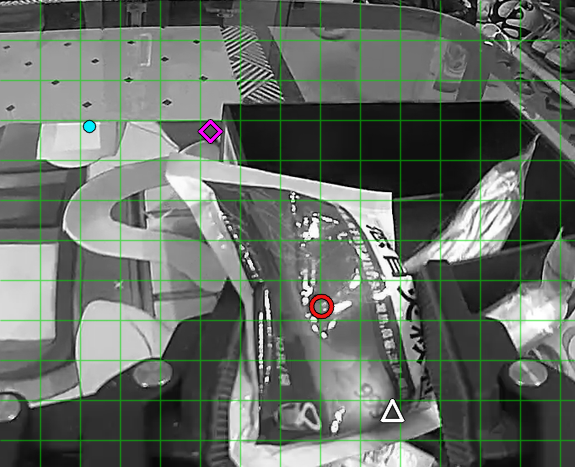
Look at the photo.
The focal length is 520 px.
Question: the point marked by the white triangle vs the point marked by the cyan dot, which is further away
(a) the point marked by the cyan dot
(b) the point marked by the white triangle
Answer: a

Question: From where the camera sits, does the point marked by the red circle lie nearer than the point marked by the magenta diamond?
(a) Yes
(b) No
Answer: a

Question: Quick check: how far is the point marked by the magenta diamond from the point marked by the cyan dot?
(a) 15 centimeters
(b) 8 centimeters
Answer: b

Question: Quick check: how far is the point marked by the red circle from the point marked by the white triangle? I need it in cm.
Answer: 3 centimeters

